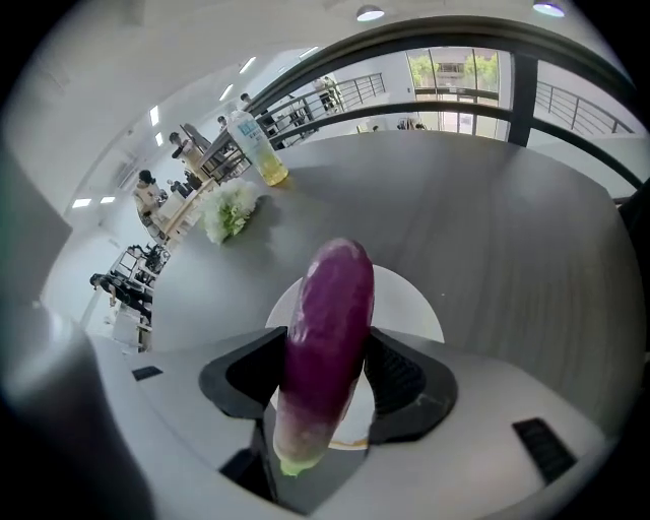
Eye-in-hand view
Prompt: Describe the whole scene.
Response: A gripper with dark fingers holds a vegetable above a pale plate on a grey table. Other items sit toward the table's far left side, next to a dark railing. Beyond it is a bright indoor space with people, desks and ceiling lights.

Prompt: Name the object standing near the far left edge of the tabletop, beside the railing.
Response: A bottle of yellowish liquid

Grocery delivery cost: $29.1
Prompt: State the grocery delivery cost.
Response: $29.1

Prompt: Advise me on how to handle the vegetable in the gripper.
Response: Hold it gently but firmly around the middle so its smooth skin isn't bruised and it doesn't slip.

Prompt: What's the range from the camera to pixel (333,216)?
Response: Roughly 0.211 metres.

